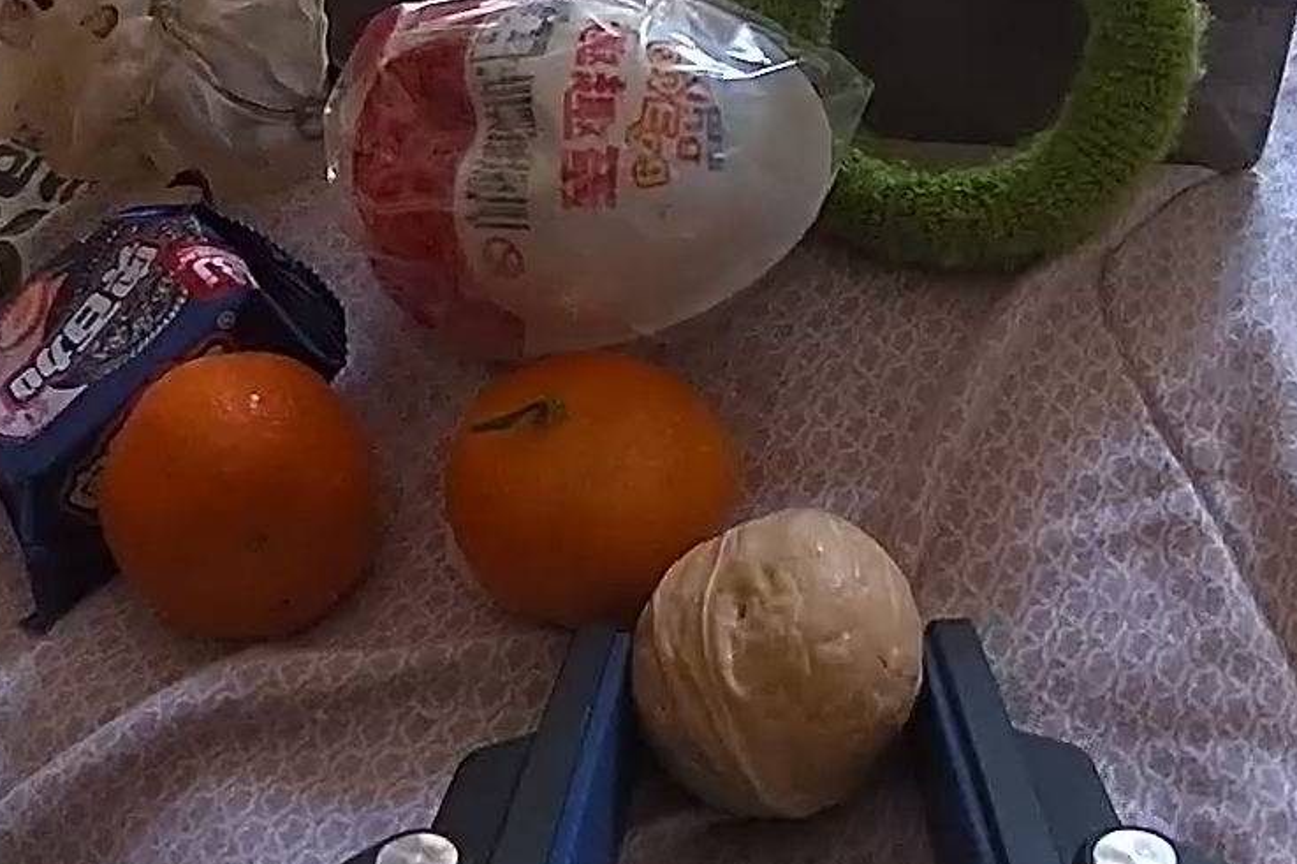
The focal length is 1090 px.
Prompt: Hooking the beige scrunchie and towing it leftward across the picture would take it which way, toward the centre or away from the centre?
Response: away from the centre

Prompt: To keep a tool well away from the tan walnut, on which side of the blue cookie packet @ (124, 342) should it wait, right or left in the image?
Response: left

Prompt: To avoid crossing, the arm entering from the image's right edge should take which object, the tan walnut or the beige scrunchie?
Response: the tan walnut

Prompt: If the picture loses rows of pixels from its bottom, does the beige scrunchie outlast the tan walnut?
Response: yes

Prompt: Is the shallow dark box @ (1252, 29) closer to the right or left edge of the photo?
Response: right

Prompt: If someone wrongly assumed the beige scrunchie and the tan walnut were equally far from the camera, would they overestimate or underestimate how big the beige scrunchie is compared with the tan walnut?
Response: underestimate

